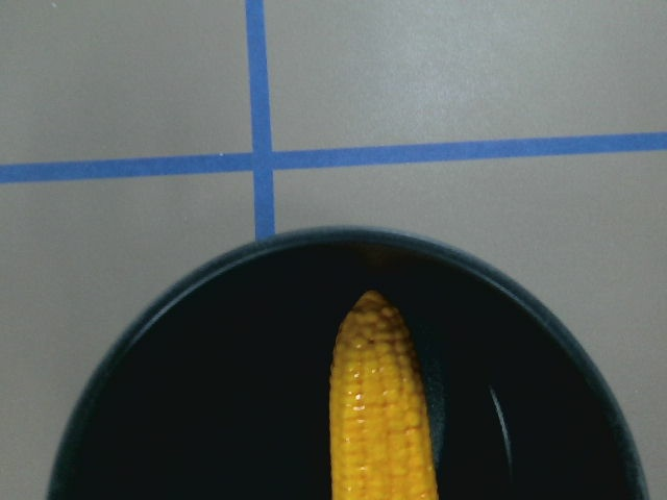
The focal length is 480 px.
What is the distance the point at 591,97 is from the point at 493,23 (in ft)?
0.223

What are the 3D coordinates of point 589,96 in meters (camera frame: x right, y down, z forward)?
(0.140, -0.083, 0.262)

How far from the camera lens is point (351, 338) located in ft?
0.642

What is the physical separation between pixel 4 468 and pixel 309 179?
0.196 metres

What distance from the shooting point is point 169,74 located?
10.21 inches

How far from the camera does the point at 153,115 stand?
25.5cm

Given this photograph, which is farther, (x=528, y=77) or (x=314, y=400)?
(x=528, y=77)

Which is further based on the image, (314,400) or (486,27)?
(486,27)

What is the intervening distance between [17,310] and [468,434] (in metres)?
0.222

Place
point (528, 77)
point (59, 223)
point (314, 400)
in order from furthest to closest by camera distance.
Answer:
point (528, 77), point (59, 223), point (314, 400)

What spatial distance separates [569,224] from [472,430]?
0.116m

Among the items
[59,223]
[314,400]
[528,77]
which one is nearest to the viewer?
[314,400]

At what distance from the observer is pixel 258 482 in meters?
0.214

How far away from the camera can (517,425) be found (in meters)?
0.214

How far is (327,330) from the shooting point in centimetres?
22.1

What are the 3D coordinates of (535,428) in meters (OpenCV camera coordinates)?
(0.088, 0.079, 0.209)

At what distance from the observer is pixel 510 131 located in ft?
0.844

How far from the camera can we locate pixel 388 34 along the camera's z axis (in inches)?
10.51

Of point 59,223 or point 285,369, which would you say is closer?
point 285,369

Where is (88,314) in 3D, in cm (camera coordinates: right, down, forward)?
(-11.9, 3.2, 23.3)

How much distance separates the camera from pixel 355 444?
180 millimetres

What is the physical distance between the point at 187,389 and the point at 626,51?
29.1 centimetres

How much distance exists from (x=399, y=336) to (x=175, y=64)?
0.188 m
